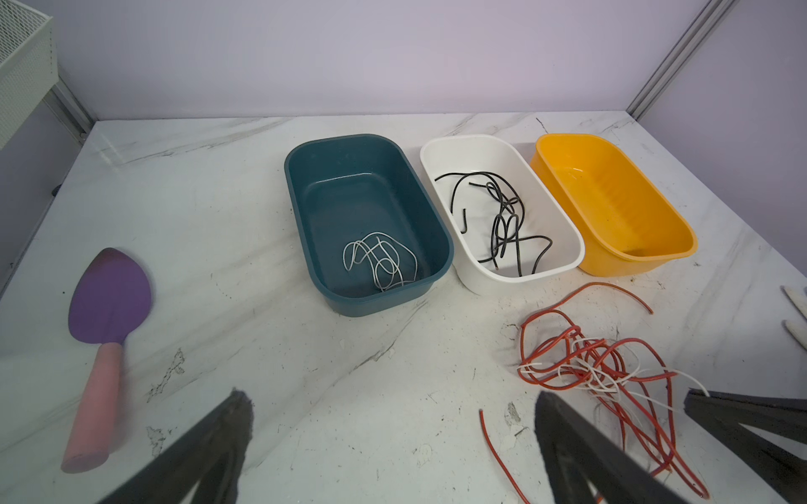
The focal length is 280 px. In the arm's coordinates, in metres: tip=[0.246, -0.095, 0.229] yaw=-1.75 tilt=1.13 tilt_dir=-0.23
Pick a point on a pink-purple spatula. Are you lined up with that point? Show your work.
Pink-purple spatula: pixel (110, 305)
Spot straight below the gripper: (369, 457)
Error right in the image ≈ -0.279 m
Error up in the image ≈ 0.125 m
Image right, in the arm's axes = (cos(yaw), sin(yaw)) = (cos(-1.75), sin(-1.75)) = (-0.178, -0.984)
Image up, in the arm's axes = (-sin(yaw), cos(yaw)) = (0.984, -0.178)
Move = error right · image right + error up · image up = -0.279 · (-0.178, -0.984) + 0.125 · (0.984, -0.178) = (0.173, 0.252) m
Target = tip + move = (0.246, -0.095) + (0.173, 0.252) = (0.419, 0.157) m
Length of the move = √(0.173² + 0.252²) = 0.306 m
Lined up (within 0.02 m)? 0.306 ≥ 0.02, so no
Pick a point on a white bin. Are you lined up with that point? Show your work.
White bin: pixel (469, 153)
Spot straight below the gripper: (369, 457)
Error right in the image ≈ 0.146 m
Error up in the image ≈ 0.386 m
Image right, in the arm's axes = (cos(yaw), sin(yaw)) = (cos(-1.75), sin(-1.75)) = (-0.178, -0.984)
Image up, in the arm's axes = (-sin(yaw), cos(yaw)) = (0.984, -0.178)
Move = error right · image right + error up · image up = 0.146 · (-0.178, -0.984) + 0.386 · (0.984, -0.178) = (0.354, -0.212) m
Target = tip + move = (0.246, -0.095) + (0.354, -0.212) = (0.600, -0.307) m
Length of the move = √(0.354² + (-0.212)²) = 0.413 m
Lined up (within 0.02 m)? 0.413 ≥ 0.02, so no
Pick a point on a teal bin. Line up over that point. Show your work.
Teal bin: pixel (357, 191)
Spot straight below the gripper: (369, 457)
Error right in the image ≈ -0.033 m
Error up in the image ≈ 0.315 m
Image right, in the arm's axes = (cos(yaw), sin(yaw)) = (cos(-1.75), sin(-1.75)) = (-0.178, -0.984)
Image up, in the arm's axes = (-sin(yaw), cos(yaw)) = (0.984, -0.178)
Move = error right · image right + error up · image up = -0.033 · (-0.178, -0.984) + 0.315 · (0.984, -0.178) = (0.316, -0.024) m
Target = tip + move = (0.246, -0.095) + (0.316, -0.024) = (0.562, -0.119) m
Length of the move = √(0.316² + (-0.024)²) = 0.317 m
Lined up before the move (within 0.02 m)? 0.317 ≥ 0.02, so no
